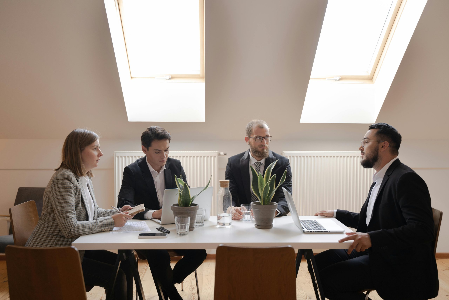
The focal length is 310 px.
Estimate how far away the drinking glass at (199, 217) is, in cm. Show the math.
Opposite edges: (201, 208), (198, 227)
Actual span ≈ 11.0 cm
Apparent span = √((201 - 198)² + (227 - 208)²) = 19 px
Distance = focal length × actual span / apparent span = 310 × 11.0 / 19 = 179.5 cm
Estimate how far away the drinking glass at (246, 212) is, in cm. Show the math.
Opposite edges: (245, 203), (246, 221)
Actual span ≈ 11.1 cm
Apparent span = √((246 - 245)² + (221 - 203)²) = 18 px
Distance = focal length × actual span / apparent span = 310 × 11.1 / 18 = 191.2 cm
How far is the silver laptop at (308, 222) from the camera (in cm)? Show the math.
Opposite edges: (282, 189), (344, 231)
Actual span ≈ 42.7 cm
Apparent span = √((344 - 282)² + (231 - 189)²) = 75 px
Distance = focal length × actual span / apparent span = 310 × 42.7 / 75 = 176.5 cm
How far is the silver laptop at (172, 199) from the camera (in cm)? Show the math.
Opposite edges: (162, 206), (212, 203)
Actual span ≈ 29.9 cm
Apparent span = √((212 - 162)² + (206 - 203)²) = 50 px
Distance = focal length × actual span / apparent span = 310 × 29.9 / 50 = 185.4 cm
